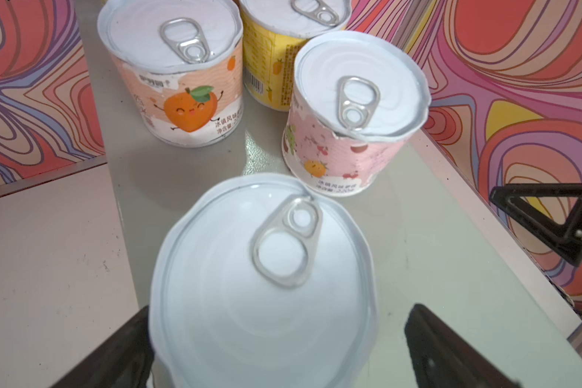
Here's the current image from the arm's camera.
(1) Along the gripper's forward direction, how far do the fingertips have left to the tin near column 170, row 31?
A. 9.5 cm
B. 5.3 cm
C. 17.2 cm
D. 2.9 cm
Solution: A
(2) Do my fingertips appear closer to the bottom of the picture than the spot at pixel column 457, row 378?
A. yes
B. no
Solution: B
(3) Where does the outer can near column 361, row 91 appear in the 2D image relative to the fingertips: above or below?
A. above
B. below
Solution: A
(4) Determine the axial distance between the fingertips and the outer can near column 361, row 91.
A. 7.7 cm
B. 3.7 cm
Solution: A
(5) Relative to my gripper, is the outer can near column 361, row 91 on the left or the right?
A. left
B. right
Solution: B
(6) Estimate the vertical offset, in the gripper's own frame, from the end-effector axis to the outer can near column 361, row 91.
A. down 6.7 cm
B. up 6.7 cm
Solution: B
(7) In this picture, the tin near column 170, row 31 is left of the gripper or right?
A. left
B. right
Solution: A
